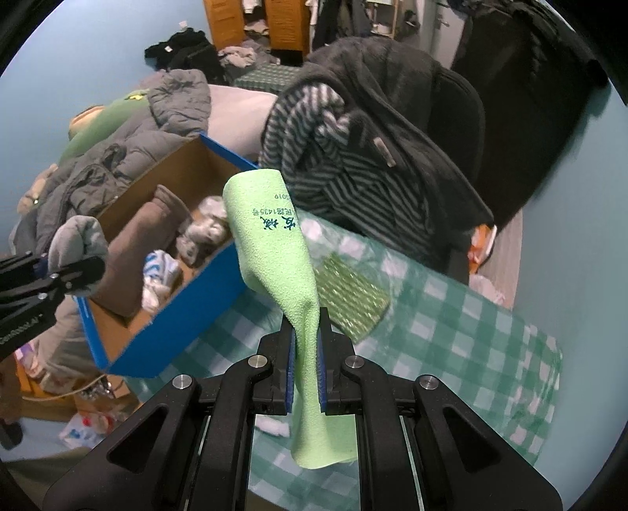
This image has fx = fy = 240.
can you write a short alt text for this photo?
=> a robot gripper's view of a cluttered room, with clothes piled on a chair and an open box on a checked tablecloth.
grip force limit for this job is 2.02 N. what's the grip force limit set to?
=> the grip force limit is 2.02 N.
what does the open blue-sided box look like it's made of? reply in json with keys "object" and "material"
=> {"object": "open blue-sided box", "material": "cardboard"}
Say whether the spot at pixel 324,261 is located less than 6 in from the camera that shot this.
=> nope
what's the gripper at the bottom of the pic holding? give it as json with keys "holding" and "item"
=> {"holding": true, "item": "light green cloth, possibly a sock or towel, with blue printed characters"}
